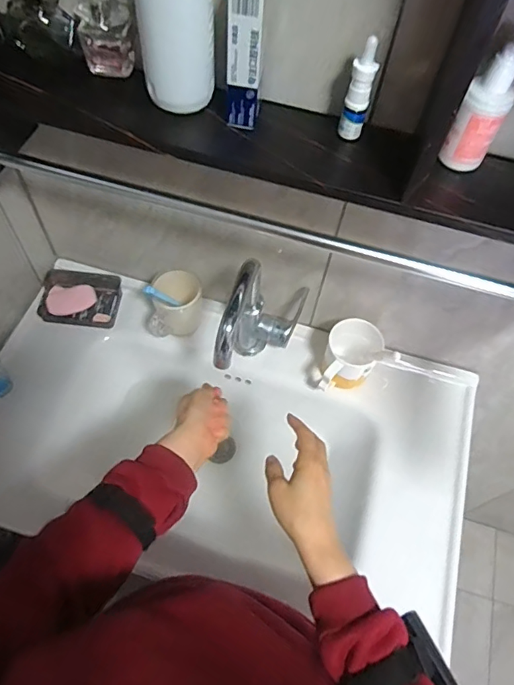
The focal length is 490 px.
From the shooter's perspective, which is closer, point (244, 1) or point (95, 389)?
point (244, 1)

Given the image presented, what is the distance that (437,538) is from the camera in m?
0.714

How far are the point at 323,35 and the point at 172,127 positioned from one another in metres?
0.177

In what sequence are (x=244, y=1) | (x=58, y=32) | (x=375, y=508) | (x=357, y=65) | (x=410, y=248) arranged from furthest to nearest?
(x=375, y=508) > (x=410, y=248) > (x=58, y=32) > (x=357, y=65) > (x=244, y=1)

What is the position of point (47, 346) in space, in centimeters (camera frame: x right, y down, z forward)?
(-35.8, 0.8, 83.4)

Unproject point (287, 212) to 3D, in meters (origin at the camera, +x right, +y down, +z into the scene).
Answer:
(0.042, -0.178, 0.677)

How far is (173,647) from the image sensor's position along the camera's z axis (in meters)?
0.328

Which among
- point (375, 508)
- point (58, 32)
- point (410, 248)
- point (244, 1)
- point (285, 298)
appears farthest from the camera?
point (285, 298)

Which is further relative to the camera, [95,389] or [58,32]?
[95,389]

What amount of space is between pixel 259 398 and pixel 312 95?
506 mm

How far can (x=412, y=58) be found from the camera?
1.541 feet

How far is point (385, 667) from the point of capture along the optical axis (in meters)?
0.397

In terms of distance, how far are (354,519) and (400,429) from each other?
0.539 feet

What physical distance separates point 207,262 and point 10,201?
12.56 inches

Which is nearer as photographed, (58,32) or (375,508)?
(58,32)

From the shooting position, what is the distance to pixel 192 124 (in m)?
0.530

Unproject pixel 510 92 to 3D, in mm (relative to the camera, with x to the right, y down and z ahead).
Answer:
(228, -224, 445)

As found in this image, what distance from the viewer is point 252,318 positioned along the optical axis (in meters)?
0.783

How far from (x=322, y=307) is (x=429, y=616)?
48.2cm

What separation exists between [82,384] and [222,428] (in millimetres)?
330

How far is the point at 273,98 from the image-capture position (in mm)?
536

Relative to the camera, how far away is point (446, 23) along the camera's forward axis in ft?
1.412

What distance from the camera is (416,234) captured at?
26.01 inches
